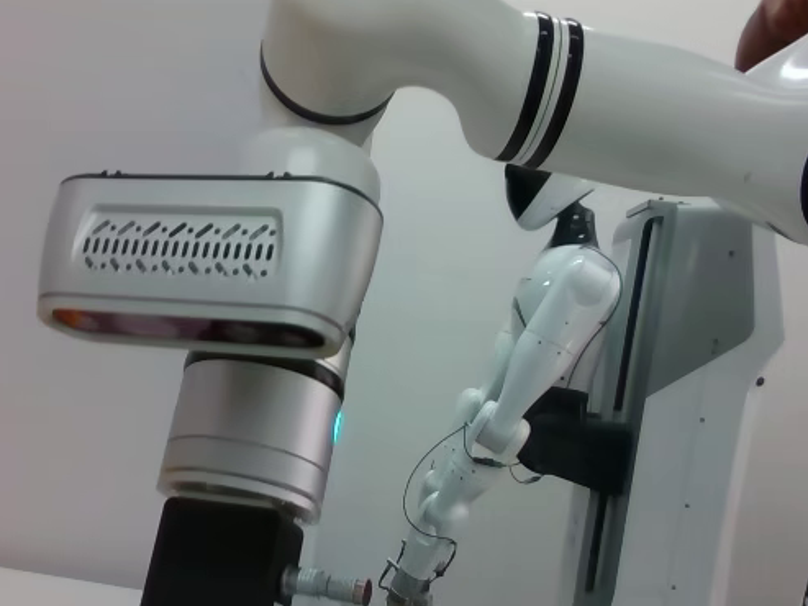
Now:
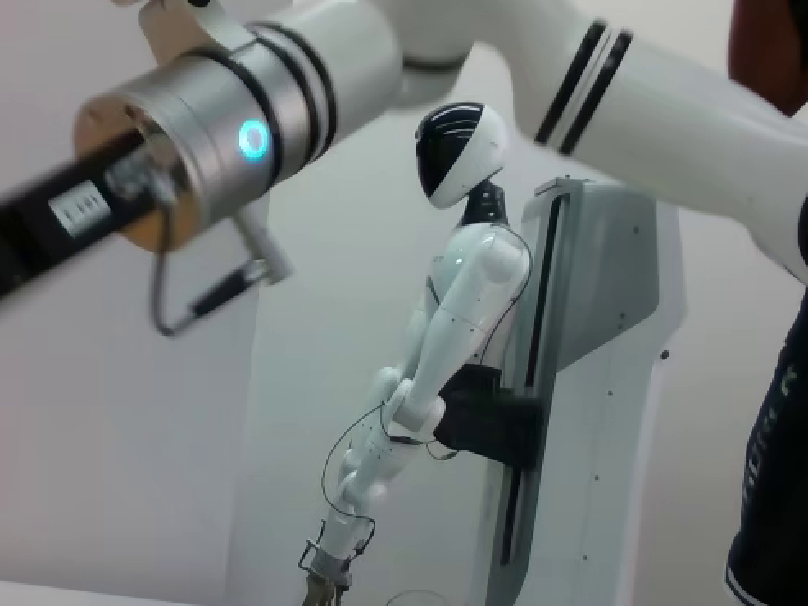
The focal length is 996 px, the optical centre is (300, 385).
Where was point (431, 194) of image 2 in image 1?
[519, 216]
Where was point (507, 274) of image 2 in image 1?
[596, 297]
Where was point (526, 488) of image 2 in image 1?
[613, 515]
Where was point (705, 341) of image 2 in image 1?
[804, 368]
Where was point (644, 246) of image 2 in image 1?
[740, 270]
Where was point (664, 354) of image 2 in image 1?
[759, 381]
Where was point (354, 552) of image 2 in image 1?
[435, 574]
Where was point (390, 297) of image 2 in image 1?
[476, 318]
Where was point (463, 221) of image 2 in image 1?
[551, 243]
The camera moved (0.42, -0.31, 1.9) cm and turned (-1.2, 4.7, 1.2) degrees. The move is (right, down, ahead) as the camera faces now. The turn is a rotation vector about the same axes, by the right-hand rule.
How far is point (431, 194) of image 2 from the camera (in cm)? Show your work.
In image 1: (519, 216)
Lens distortion: small
With the camera's turn undone = (519, 216) rotated by (1.2, -4.7, -1.2) degrees = (432, 193)
Shift in x = 432 − 431 = 1 px, too small to triangulate
Depth by eye ≈ 204.3 cm
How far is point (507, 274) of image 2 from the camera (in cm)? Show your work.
In image 1: (596, 297)
Lens distortion: small
With the camera's turn undone = (596, 297) rotated by (1.2, -4.7, -1.2) degrees = (507, 273)
Shift in y = 273 − 274 = -1 px, too small to triangulate
Depth by eye ≈ 178.0 cm
